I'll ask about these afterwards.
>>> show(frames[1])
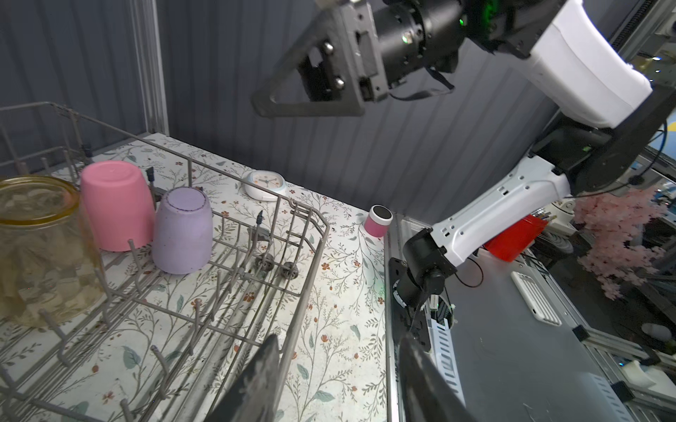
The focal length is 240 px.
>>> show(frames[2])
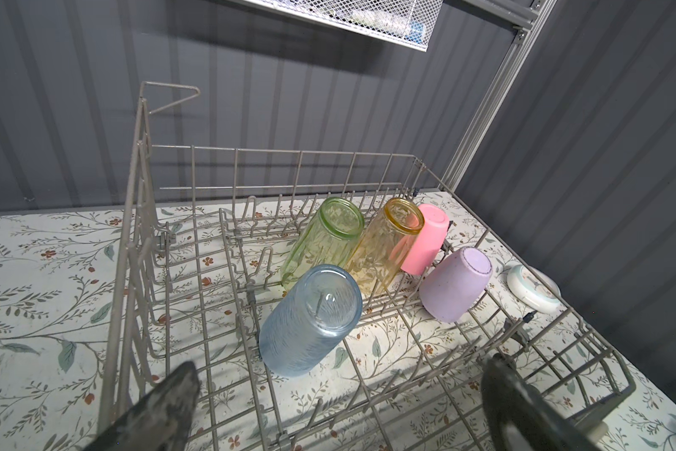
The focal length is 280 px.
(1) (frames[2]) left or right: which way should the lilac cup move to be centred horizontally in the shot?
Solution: Left
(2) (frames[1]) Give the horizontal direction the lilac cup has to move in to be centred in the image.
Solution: Right
